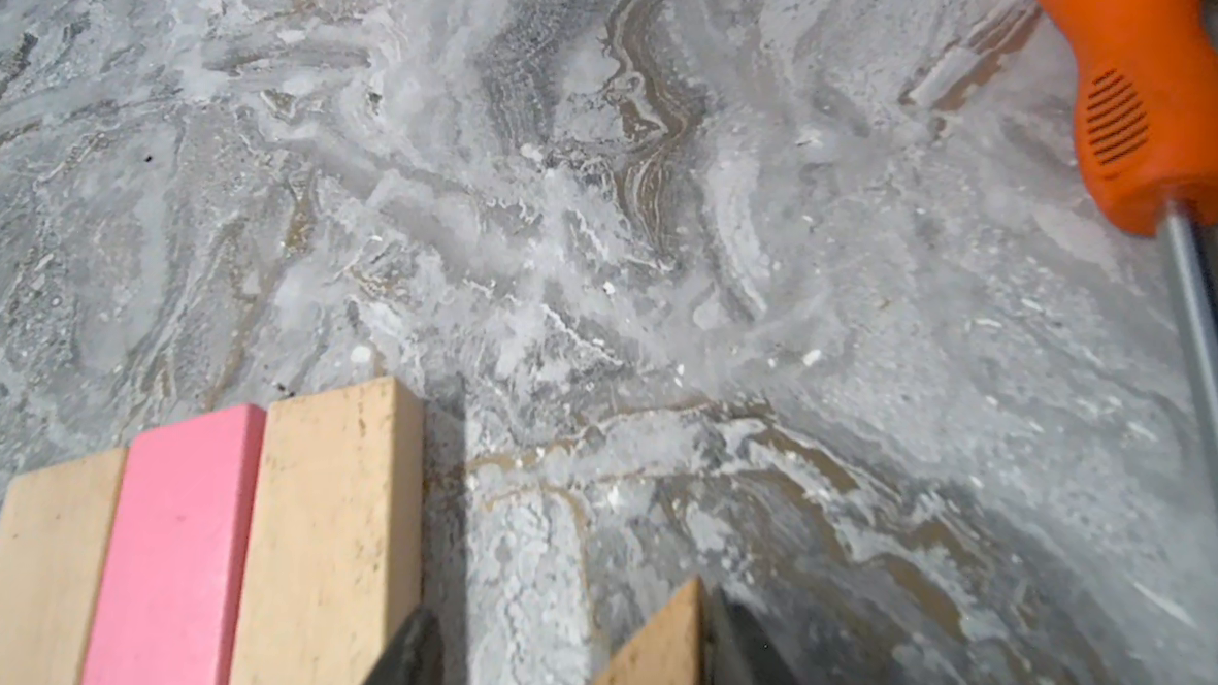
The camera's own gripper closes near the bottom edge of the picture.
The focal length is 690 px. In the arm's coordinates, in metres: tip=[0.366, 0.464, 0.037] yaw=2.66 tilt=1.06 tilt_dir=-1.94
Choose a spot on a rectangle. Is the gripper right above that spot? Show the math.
Rectangle: pixel (337, 504)
Spot straight below the gripper: (608, 664)
Offset right in the image ≈ -0.047 m
Offset up in the image ≈ 0.024 m
Image right, in the arm's axes = (cos(yaw), sin(yaw)) = (cos(2.66), sin(2.66)) = (-0.886, 0.463)
Image up, in the arm's axes = (-sin(yaw), cos(yaw)) = (-0.463, -0.886)
Move = offset right × image right + offset up × image up = -0.047 × (-0.886, 0.463) + 0.024 × (-0.463, -0.886) = (0.031, -0.043) m
Goal = tip + move = (0.366, 0.464) + (0.031, -0.043) = (0.397, 0.421) m
Distance to move = √(0.031² + (-0.043)²) = 0.053 m
Lined up (within 0.02 m)? 0.053 ≥ 0.02, so no
